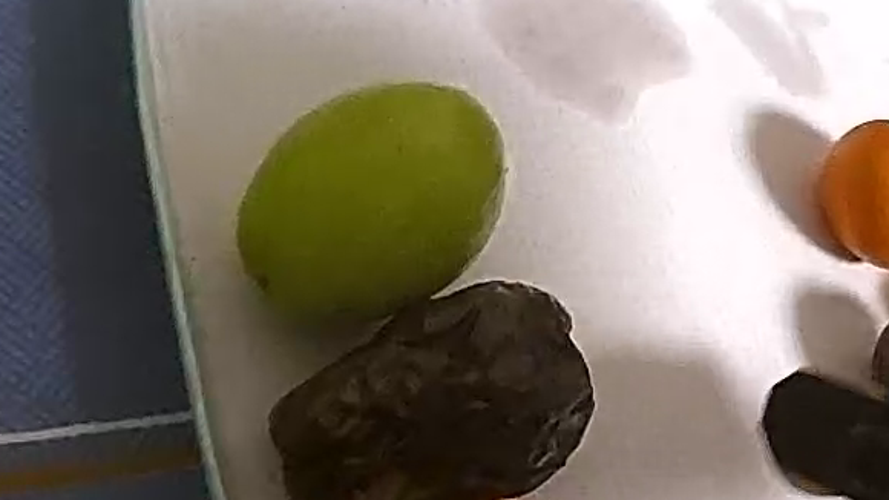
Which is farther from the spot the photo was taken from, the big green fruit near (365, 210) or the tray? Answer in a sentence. Of the two, the big green fruit near (365, 210) and the tray, the farther is the tray.
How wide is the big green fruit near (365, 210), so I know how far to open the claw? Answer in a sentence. The big green fruit near (365, 210) measures 4.9 cm across.
